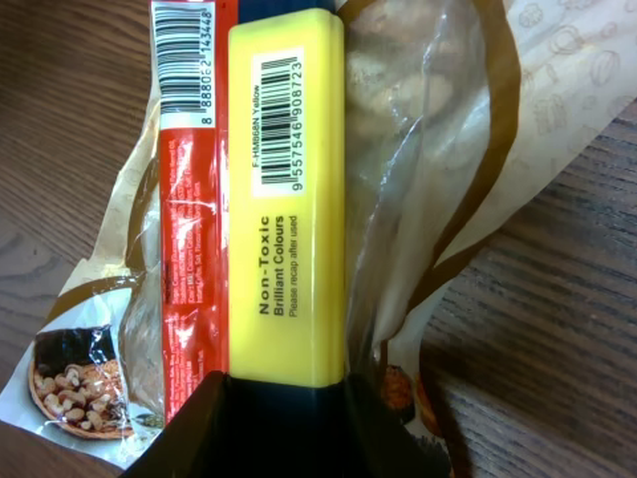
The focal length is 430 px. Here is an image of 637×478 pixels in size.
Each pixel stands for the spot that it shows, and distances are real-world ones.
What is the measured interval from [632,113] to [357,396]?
89 mm

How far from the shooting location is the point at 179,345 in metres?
0.100

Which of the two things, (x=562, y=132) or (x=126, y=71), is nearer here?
(x=562, y=132)

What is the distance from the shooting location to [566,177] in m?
0.108

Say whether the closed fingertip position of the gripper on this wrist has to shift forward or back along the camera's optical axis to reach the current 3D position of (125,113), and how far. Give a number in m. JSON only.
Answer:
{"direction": "forward", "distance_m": 0.075}

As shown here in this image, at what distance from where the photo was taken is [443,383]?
12.0 cm

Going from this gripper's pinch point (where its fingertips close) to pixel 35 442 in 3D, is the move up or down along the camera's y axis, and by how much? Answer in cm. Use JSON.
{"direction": "down", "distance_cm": 6.4}

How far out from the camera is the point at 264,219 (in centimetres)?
8.5

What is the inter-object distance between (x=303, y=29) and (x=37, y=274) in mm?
181

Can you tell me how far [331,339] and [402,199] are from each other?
0.044 meters

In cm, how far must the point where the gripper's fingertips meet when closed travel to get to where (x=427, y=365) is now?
4.5

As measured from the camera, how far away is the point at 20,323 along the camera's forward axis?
20.2 centimetres

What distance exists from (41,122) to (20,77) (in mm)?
31

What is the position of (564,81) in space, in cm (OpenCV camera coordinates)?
(5.8, -3.7, 10.5)

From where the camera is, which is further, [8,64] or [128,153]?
[8,64]

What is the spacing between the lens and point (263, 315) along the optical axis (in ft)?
0.276

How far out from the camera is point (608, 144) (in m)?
0.104

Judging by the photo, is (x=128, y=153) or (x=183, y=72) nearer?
(x=183, y=72)

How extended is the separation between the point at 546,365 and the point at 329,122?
0.081 m

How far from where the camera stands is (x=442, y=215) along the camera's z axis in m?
0.112

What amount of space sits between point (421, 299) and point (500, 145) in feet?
0.144

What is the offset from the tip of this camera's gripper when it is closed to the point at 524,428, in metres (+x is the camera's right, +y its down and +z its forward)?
(0.058, 0.014, 0.017)

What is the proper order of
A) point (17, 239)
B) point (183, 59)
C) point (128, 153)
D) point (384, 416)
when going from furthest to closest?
point (17, 239) → point (128, 153) → point (183, 59) → point (384, 416)

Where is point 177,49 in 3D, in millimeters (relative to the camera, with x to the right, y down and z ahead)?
(-33, -44, 98)

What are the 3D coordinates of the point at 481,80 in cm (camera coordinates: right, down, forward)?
(4.0, -3.9, 10.8)

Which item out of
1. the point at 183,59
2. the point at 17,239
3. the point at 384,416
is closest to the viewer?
the point at 384,416

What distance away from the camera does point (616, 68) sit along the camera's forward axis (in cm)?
10.2
